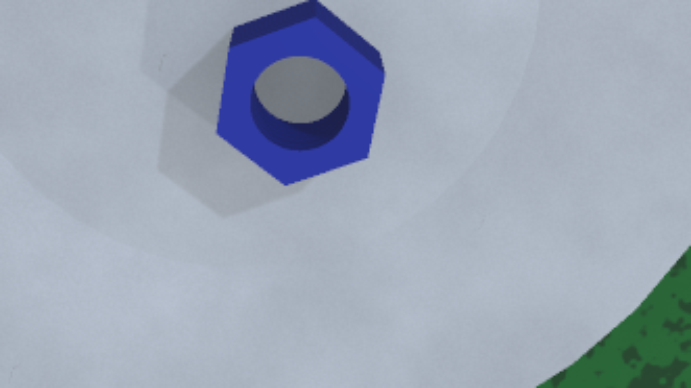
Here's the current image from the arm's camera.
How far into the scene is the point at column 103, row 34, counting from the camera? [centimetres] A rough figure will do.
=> 27
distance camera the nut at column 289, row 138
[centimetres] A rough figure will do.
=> 27
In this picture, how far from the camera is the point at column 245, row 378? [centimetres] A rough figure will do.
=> 30
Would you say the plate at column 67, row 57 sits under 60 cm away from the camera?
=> Yes.
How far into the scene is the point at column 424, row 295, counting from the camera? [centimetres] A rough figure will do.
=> 30
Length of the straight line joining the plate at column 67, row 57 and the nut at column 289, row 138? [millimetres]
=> 62
